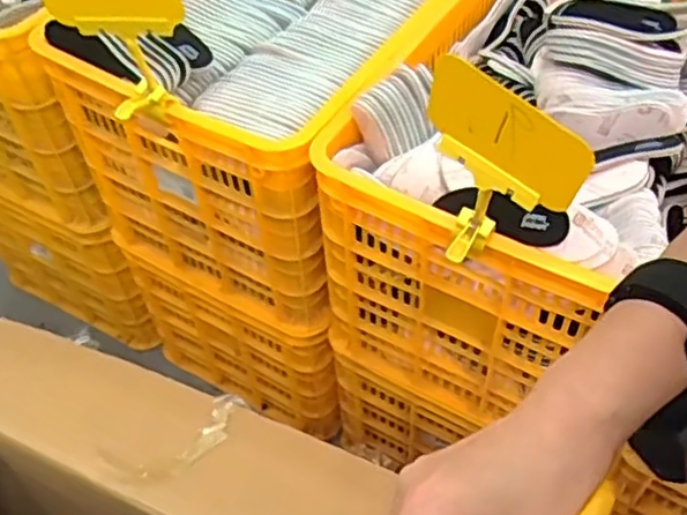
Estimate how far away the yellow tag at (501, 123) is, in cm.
57.9
